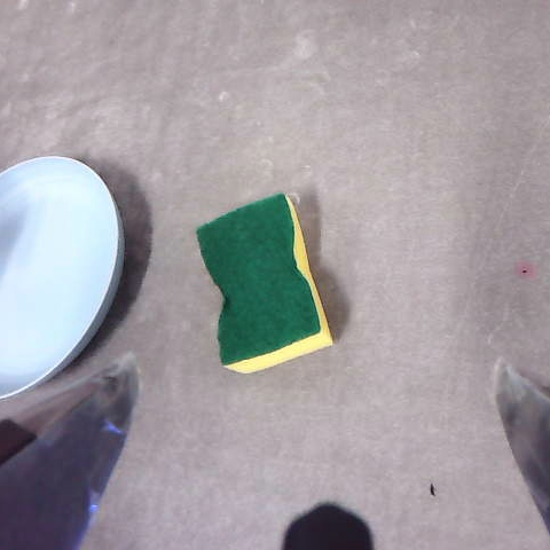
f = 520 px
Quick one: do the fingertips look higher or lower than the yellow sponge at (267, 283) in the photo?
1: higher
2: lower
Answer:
2
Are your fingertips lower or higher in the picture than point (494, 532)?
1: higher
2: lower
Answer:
1
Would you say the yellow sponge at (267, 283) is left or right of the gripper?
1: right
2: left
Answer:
2
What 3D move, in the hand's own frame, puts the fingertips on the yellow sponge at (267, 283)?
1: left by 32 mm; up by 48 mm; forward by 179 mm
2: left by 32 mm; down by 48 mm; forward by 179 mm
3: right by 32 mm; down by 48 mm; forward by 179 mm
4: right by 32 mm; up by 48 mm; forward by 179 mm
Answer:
2
